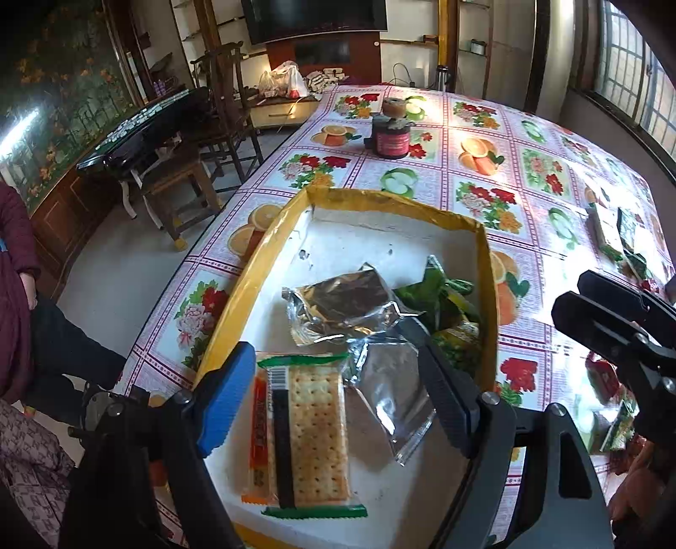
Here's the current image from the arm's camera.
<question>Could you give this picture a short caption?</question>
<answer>Snack packets in a box on a floral tablecloth</answer>
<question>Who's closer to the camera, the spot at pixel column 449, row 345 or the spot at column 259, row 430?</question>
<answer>The spot at column 259, row 430</answer>
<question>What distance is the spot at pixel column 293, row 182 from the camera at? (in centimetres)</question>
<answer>Approx. 32.3 centimeters</answer>
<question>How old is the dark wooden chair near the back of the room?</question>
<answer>The photo can't tell me how old the chair is.</answer>
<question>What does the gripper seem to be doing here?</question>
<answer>Picking or placing packaged snacks</answer>
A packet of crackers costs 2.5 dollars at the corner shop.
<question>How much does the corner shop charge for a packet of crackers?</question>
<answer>The corner shop charges 2.5 dollars for a packet of crackers.</answer>
